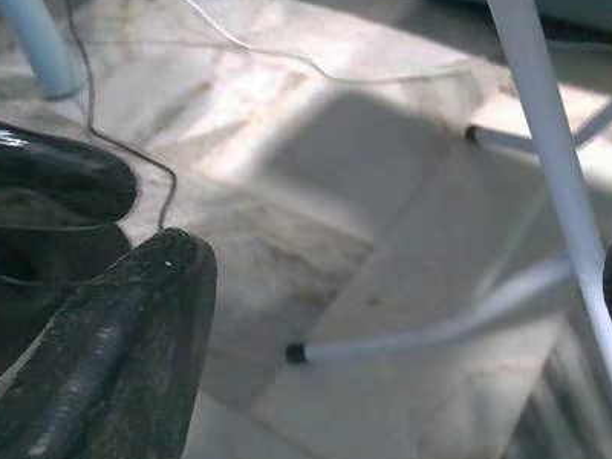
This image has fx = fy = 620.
(1) Under 200 centimeters from the camera, the point at (439, 126)? Write 1 for yes and 0 for no.
Solution: 1
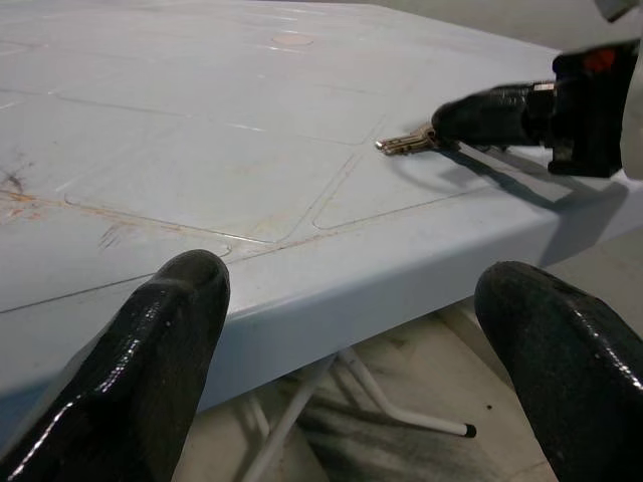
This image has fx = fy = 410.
(2) Under 13 centimeters from the camera, the point at (131, 195)? Write 1 for yes and 0 for no.
Solution: 0
